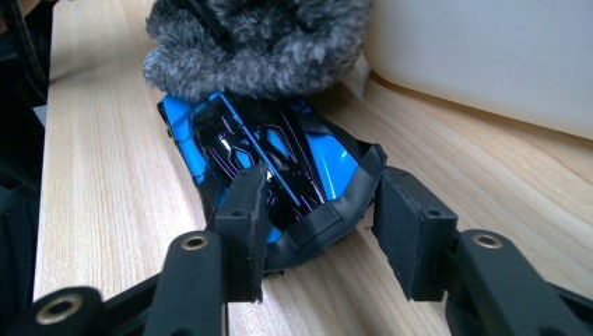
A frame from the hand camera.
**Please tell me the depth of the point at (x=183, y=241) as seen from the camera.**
2.7 inches

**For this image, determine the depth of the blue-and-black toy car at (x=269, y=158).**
4.1 inches

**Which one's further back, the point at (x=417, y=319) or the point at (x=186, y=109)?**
The point at (x=186, y=109)

